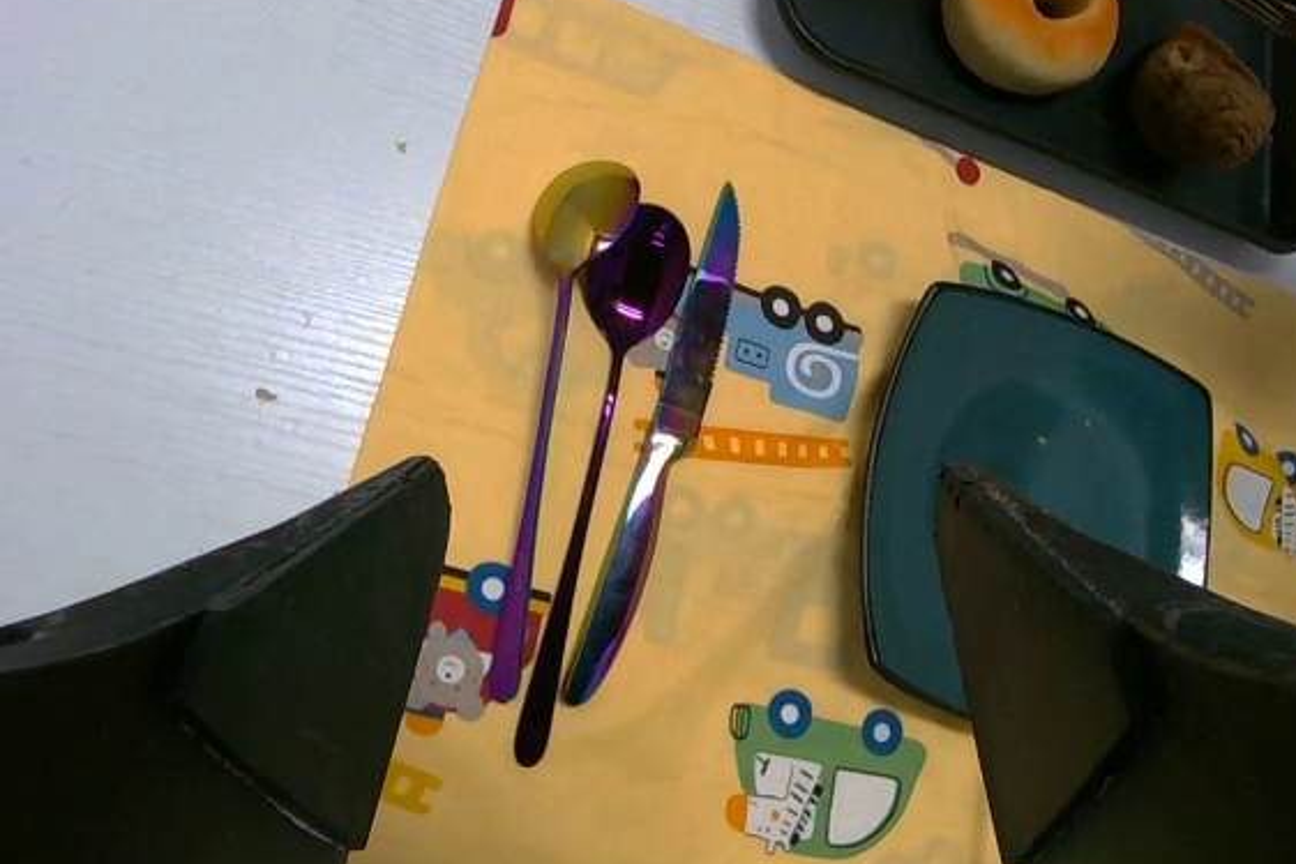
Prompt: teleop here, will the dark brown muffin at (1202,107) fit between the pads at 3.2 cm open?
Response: No.

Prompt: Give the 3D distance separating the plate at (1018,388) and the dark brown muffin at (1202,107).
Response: 17.1 cm.

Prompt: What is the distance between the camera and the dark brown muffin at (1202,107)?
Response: 43.5 cm.

